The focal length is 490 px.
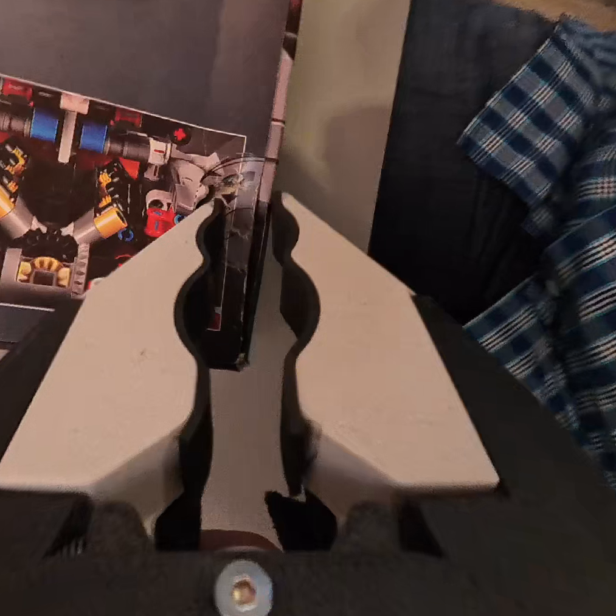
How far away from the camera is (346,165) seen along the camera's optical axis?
23.7 centimetres

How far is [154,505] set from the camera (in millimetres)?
74

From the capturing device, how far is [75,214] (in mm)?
124

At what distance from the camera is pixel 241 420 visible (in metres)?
0.223

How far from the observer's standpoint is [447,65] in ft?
0.984

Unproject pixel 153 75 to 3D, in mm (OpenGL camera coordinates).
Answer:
(-45, 68, -130)

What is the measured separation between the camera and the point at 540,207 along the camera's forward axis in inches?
11.80

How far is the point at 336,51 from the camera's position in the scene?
0.754 ft

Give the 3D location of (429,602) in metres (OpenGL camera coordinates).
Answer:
(0.011, -0.028, -0.054)

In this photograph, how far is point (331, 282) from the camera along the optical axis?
9.9cm

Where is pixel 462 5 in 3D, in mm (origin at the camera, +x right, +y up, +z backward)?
(99, 200, -315)

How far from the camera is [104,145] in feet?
0.414
